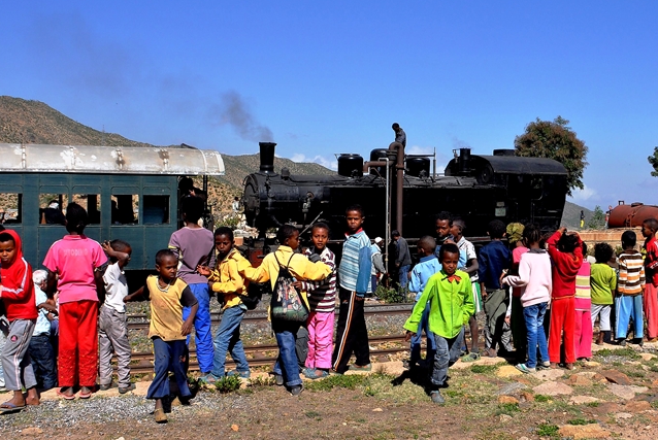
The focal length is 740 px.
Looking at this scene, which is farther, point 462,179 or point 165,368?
point 462,179

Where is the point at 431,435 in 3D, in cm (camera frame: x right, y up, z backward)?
(90, -188, -648)

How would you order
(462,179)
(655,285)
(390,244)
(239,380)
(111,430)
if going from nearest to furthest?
(111,430)
(239,380)
(655,285)
(390,244)
(462,179)

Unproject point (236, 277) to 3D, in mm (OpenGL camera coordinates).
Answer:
(-941, -590, -7629)

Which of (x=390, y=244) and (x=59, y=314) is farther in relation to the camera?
(x=390, y=244)

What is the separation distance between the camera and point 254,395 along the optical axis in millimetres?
7547

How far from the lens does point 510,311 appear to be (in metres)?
9.24

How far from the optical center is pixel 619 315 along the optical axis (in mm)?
9601

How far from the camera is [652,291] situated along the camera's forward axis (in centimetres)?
980

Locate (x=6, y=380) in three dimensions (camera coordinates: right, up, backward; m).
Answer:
(-2.98, -1.49, -6.99)

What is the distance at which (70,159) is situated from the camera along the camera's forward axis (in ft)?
48.5

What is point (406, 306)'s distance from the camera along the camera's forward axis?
1330 cm

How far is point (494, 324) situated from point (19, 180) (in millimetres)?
9816

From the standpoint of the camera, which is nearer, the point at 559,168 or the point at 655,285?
the point at 655,285

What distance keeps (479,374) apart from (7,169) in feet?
33.5

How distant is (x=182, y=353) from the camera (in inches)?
278

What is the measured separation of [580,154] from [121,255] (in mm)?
40527

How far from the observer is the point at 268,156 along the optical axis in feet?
61.9

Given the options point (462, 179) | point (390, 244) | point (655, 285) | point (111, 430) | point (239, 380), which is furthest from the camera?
point (462, 179)

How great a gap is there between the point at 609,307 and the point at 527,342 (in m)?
1.74

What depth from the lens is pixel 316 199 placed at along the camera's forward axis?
58.6ft

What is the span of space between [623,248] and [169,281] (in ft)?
19.6

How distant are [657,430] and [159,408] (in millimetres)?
4490
